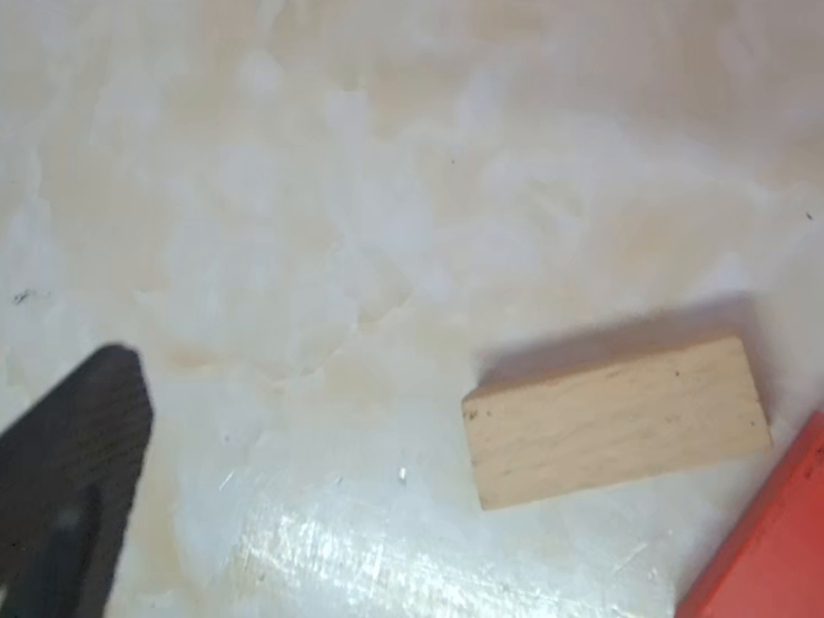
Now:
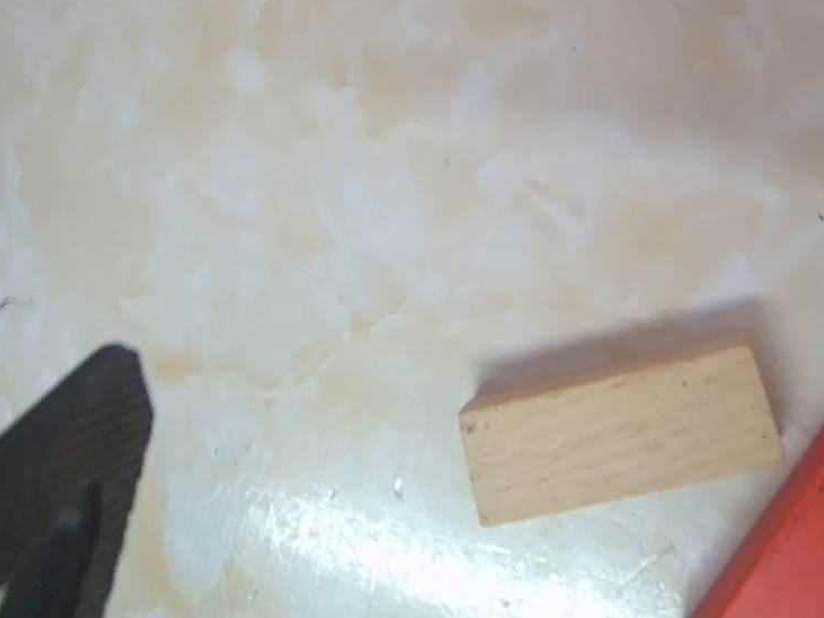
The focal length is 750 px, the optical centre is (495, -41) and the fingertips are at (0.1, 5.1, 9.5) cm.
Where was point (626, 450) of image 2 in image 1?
[621, 437]
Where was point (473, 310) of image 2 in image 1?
[476, 303]
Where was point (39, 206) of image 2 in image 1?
[59, 202]
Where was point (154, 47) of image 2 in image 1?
[173, 49]
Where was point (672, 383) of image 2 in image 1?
[665, 372]
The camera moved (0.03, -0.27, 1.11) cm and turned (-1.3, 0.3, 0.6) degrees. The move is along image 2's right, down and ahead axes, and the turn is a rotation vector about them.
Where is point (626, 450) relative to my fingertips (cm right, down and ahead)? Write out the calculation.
Match in image 1: (621, 437)
Lens distortion: small
With the camera's turn undone = (621, 437) rotated by (1.3, -0.3, -0.6) degrees = (620, 412)
Shift in y = 412 − 450 = -38 px
Pixels from centre = 412 − (-41) = 453 px
Depth = (focal length × move down − pixels from centre × move ahead) / shift = (750 × (-0.27) − 453 × 1.11) / (-38) = (-202.5 − 502.83) / (-38) = -705.33 / (-38) = 18.6 cm
Right of the camera ≈ 3.3 cm
Down from the camera ≈ 11.4 cm
Offset = (right, down, depth) − fingertips = (3.3, 11.4, 18.6) − (0.1, 5.1, 9.5) = (3.2, 6.3, 9.1) cm
Between the fingers? no
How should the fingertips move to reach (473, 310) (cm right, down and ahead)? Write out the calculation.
Match in image 1: (476, 303)
Lens distortion: small
With the camera's turn undone = (476, 303) rotated by (1.3, -0.3, -0.6) degrees = (476, 283)
Shift in y = 283 − 310 = -27 px
Pixels from centre = 283 − (-41) = 324 px
Depth = (focal length × move down − pixels from centre × move ahead) / shift = (750 × (-0.27) − 324 × 1.11) / (-27) = (-202.5 − 359.64) / (-27) = -562.14 / (-27) = 20.8 cm
Right of the camera ≈ -0.6 cm
Down from the camera ≈ 9.1 cm
Offset = (right, down, depth) − fingertips = (-0.6, 9.1, 20.8) − (0.1, 5.1, 9.5) = (-0.7, 4.0, 11.3) cm
Between the fingers? no
